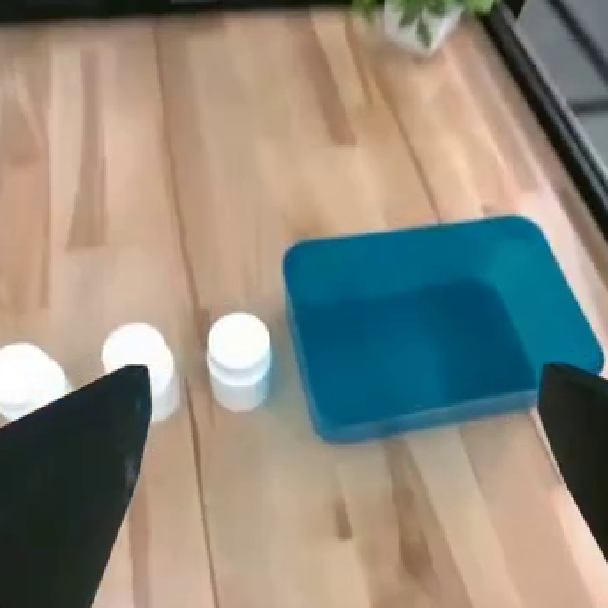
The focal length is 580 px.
| the round cap located at (235, 336) span across | 3.6 centimetres |
| the round cap located at (235, 336) distance from lens | 34.0 centimetres |
